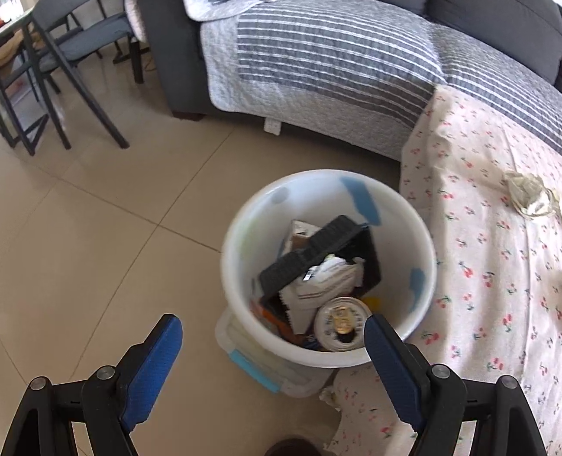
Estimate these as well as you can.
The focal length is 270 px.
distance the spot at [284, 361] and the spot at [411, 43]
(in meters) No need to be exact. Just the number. 0.60
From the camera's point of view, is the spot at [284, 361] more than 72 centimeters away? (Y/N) N.
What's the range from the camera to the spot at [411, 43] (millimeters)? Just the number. 379
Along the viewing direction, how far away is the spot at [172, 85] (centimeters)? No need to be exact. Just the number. 68
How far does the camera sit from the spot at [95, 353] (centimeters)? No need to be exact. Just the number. 42
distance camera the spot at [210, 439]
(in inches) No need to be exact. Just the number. 14
